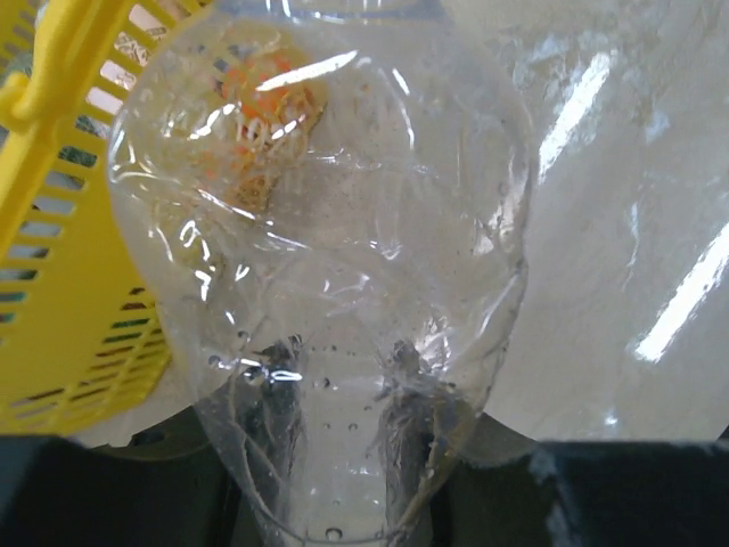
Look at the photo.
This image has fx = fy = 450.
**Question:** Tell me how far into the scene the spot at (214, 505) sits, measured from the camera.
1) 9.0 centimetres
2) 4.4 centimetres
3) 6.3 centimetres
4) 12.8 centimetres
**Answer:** 3

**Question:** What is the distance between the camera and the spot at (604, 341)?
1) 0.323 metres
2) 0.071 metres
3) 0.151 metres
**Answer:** 1

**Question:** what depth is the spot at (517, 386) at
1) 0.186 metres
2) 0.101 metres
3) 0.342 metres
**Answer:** 3

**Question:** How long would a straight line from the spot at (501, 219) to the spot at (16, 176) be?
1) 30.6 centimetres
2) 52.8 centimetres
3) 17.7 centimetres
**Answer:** 1

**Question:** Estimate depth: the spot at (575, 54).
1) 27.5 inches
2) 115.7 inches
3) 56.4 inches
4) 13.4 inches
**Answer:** 4

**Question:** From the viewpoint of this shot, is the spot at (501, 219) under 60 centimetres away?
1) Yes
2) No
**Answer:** 1

